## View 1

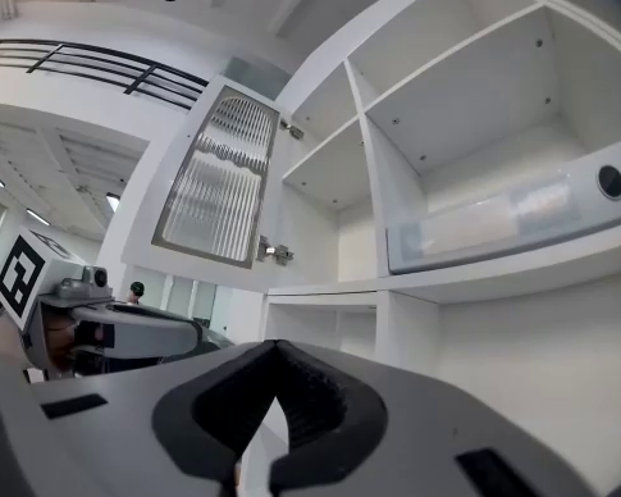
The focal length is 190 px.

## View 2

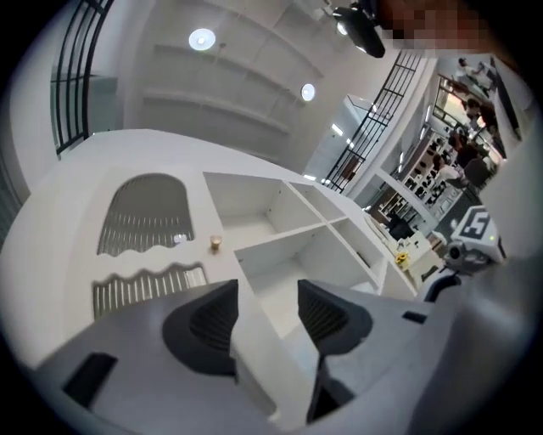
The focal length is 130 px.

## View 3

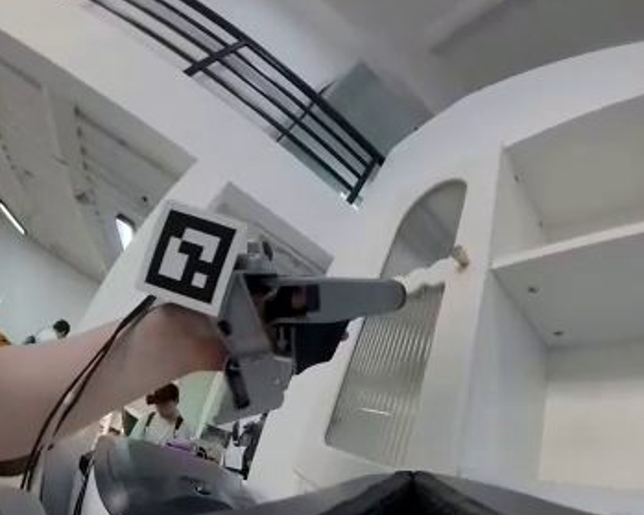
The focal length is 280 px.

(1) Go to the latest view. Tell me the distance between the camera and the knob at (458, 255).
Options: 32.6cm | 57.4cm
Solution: 32.6cm
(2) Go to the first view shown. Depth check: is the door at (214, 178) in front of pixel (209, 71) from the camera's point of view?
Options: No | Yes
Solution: Yes
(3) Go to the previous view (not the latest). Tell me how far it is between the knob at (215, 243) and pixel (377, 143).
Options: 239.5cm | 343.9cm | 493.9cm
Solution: 493.9cm
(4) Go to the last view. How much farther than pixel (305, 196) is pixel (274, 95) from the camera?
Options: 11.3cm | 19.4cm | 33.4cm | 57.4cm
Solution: 33.4cm
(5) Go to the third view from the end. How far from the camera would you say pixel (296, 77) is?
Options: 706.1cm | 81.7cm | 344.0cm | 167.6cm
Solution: 167.6cm
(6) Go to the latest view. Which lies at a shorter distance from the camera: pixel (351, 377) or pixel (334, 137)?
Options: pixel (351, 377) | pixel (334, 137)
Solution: pixel (351, 377)
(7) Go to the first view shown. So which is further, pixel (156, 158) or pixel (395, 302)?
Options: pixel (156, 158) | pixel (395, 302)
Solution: pixel (156, 158)
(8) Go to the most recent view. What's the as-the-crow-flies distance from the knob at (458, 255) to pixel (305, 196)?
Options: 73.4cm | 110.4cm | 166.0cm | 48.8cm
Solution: 166.0cm
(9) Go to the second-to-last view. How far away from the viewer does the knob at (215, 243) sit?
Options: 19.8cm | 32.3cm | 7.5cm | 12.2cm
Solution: 19.8cm
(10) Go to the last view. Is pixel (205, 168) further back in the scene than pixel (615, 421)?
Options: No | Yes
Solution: Yes
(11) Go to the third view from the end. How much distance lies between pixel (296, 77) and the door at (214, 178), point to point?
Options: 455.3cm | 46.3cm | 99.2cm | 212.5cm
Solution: 212.5cm
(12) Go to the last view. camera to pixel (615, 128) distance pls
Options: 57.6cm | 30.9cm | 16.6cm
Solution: 30.9cm
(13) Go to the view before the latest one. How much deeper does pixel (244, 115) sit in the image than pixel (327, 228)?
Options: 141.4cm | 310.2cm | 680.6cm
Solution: 310.2cm
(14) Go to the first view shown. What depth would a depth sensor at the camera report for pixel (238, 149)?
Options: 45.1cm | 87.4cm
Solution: 45.1cm
